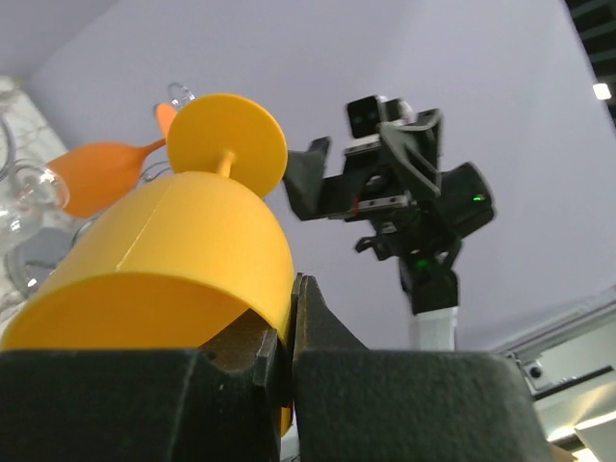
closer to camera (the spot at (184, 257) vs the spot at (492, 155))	spot at (184, 257)
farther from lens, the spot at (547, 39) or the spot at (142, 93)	spot at (142, 93)
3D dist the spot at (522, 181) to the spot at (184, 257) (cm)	79.8
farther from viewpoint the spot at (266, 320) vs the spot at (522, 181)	spot at (522, 181)
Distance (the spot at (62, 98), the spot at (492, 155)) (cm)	89.5
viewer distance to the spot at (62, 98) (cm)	79.2
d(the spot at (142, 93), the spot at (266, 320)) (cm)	82.5
